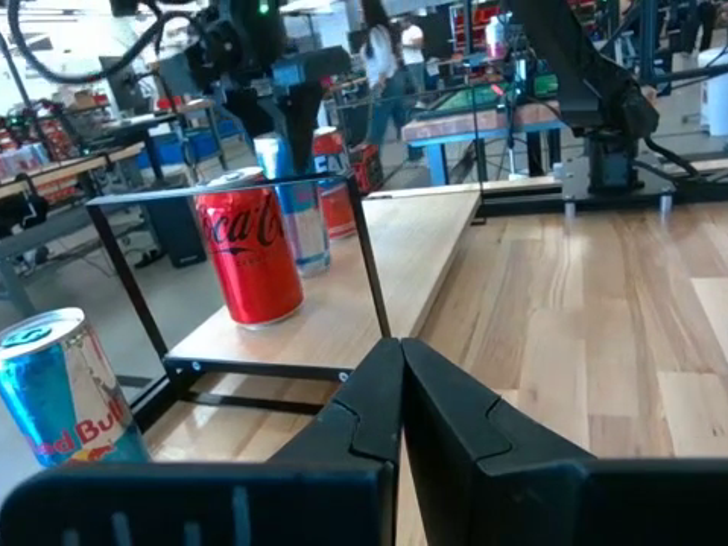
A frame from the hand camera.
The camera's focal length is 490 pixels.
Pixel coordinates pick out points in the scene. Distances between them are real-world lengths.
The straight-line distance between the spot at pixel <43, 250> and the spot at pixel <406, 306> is 3.688 m.
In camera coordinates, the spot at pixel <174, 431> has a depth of 0.380 m.
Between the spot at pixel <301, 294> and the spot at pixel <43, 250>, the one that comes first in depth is the spot at pixel <301, 294>.
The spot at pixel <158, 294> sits 3.053 m from the camera.
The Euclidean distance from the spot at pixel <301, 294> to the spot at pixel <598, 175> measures 0.433 m.
